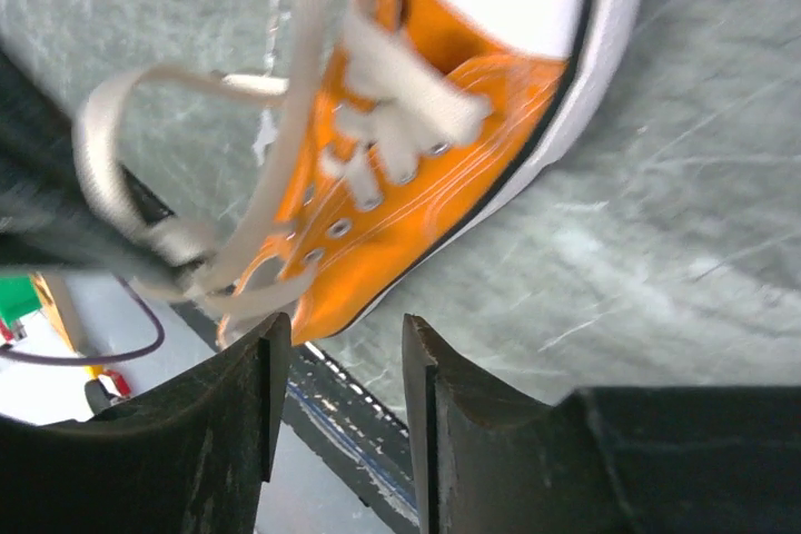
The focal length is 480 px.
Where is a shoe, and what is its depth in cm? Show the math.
Pixel: (452, 100)
Edge pixels: (144, 239), (629, 35)
Span in the image = √((629 - 144)² + (239 - 35)²) = 526 px
Actual span ≈ 13.9 cm
Distance = focal length · actual span / span in the image = 480 · 13.9 / 526 = 12.7 cm
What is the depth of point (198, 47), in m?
0.284
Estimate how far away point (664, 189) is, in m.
0.156
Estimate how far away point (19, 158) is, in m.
0.114
